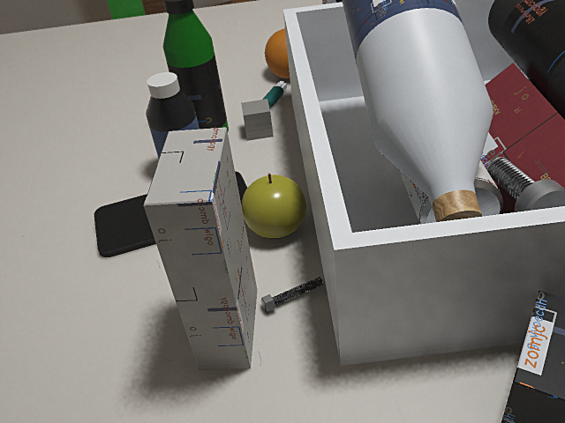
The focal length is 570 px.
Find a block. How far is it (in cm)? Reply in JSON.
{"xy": [257, 119], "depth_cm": 64.9}
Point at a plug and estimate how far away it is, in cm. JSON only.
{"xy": [275, 93], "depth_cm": 72.1}
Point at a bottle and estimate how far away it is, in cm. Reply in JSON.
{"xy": [194, 63], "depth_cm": 60.5}
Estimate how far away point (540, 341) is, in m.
0.34
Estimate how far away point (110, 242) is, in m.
0.54
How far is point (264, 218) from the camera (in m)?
0.50
